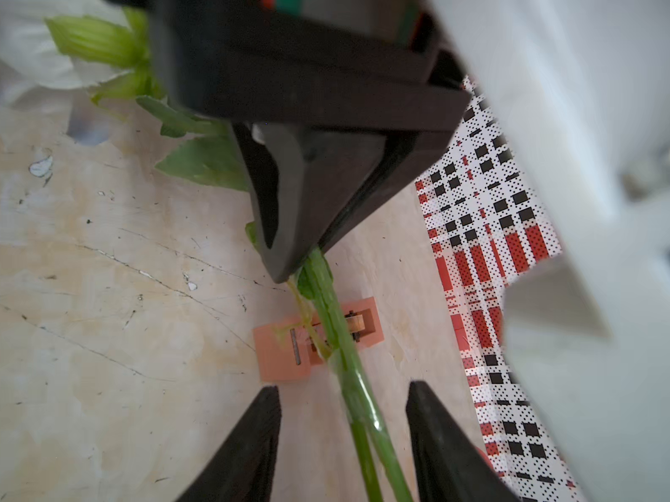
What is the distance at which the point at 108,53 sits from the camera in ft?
0.31

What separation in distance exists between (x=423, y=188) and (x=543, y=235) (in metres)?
0.25

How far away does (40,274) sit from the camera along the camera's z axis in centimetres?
17.9

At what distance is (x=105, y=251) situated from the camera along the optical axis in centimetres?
20.5

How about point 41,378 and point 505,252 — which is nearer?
point 41,378

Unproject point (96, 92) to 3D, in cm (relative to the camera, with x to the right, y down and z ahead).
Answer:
(-8.9, -5.5, 10.7)

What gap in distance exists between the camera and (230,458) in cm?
7.1

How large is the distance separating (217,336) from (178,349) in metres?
0.03

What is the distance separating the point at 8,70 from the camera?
95mm

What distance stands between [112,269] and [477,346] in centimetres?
58.6

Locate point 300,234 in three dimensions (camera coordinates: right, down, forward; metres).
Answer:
(-0.011, -0.005, 0.090)

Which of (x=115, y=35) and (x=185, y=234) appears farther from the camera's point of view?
(x=185, y=234)

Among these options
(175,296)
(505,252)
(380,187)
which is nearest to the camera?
(380,187)

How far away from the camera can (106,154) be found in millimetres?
222

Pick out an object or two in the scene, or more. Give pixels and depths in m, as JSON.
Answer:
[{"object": "tape", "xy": [279, 353], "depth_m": 0.237}]

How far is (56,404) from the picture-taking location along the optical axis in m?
0.17

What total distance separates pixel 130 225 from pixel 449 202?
1.845 feet

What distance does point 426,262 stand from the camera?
0.55m
